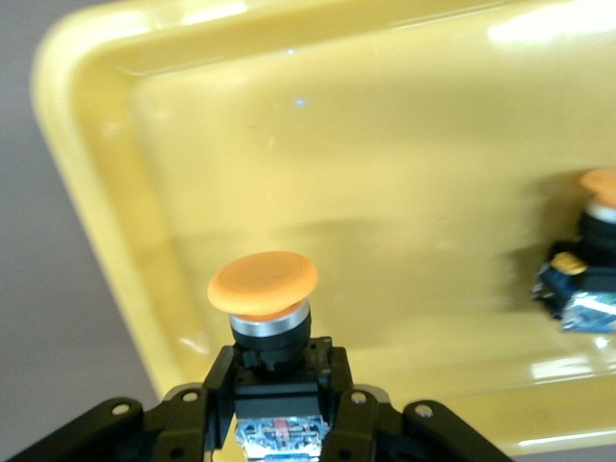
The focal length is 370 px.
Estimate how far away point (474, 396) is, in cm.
24.2
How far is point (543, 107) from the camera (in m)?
0.178
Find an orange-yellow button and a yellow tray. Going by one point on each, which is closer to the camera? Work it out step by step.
Orange-yellow button: at (266, 283), depth: about 13.7 cm
Yellow tray: at (405, 143), depth: about 18.4 cm
Comparison: 13.7 < 18.4
Answer: orange-yellow button
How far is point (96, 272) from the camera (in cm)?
21.1
